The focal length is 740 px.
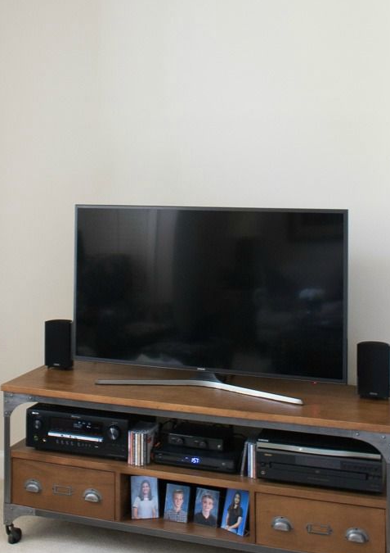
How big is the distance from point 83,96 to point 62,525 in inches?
74.9

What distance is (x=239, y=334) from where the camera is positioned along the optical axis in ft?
9.43

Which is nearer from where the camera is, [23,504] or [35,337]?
[23,504]

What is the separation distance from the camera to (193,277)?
2.91 m

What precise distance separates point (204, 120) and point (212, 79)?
0.59 feet

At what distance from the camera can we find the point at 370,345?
9.14 ft

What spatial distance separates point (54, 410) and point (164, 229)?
0.86m

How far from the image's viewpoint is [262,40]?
315cm

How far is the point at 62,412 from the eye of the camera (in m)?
2.98

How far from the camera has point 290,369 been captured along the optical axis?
2.82 meters

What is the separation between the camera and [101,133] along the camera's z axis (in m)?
3.40

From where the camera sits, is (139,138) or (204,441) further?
(139,138)

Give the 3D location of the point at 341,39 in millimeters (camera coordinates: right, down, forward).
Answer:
(594, -960, 3052)

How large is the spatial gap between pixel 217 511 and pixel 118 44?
2.05 metres

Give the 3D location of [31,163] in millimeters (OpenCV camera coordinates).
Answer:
(-775, -535, 3512)

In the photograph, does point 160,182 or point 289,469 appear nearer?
point 289,469

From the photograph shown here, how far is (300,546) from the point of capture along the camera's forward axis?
2656 mm

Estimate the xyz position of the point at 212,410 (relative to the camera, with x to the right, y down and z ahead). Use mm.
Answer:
(62, 485, 2686)

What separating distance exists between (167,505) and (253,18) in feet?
6.66

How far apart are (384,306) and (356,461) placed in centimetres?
73

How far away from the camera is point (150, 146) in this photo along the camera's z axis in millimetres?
3335
